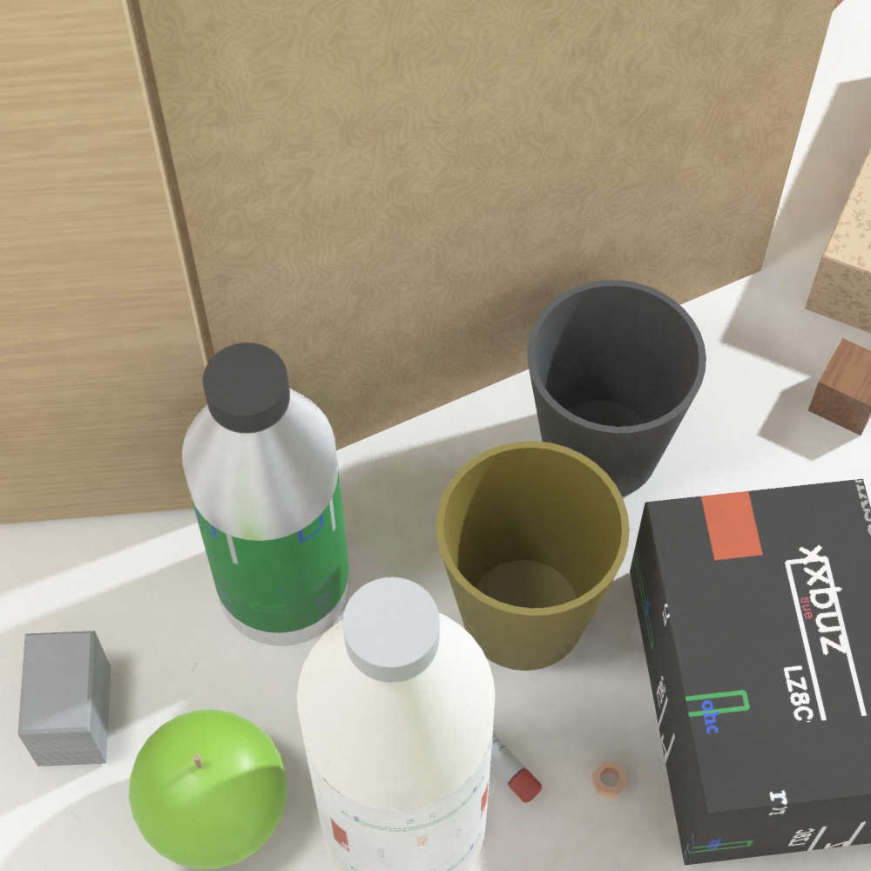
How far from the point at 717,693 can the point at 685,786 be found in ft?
0.139

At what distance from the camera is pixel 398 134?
0.644 meters

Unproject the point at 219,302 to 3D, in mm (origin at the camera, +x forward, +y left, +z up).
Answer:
(680, 82, 50)

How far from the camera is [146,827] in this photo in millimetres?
695

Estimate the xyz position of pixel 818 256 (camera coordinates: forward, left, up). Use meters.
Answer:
(0.872, -0.186, 0.087)

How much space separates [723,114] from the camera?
73.4cm

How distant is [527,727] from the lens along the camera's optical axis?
757 mm

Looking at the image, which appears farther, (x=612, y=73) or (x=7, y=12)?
(x=612, y=73)

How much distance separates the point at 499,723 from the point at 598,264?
0.671ft

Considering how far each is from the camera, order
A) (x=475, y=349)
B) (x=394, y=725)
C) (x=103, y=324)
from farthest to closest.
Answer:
(x=475, y=349) > (x=103, y=324) > (x=394, y=725)

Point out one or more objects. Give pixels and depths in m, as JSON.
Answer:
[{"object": "box", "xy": [761, 665], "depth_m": 0.695}, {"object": "bottle", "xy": [267, 499], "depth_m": 0.661}]

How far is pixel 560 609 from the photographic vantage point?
2.258ft

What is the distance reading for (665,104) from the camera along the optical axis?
2.321 feet

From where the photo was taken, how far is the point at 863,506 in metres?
0.728

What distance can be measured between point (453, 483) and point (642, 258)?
158 millimetres

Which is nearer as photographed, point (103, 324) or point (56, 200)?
point (56, 200)

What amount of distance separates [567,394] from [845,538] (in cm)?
15.4

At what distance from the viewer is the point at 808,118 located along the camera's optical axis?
2.994 ft
